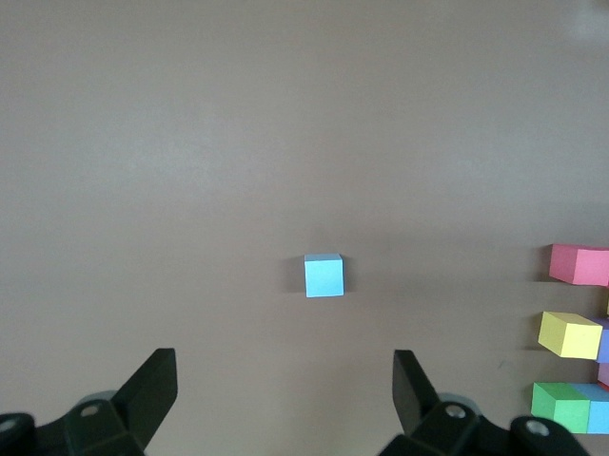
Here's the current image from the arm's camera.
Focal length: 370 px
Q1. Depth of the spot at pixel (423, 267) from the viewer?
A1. 65.5cm.

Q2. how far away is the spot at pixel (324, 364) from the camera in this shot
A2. 67.0cm.

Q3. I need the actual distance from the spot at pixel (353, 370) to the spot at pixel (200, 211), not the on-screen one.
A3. 39.6cm.

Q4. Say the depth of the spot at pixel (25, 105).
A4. 60.6cm.

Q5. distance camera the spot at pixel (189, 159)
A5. 62.3cm.

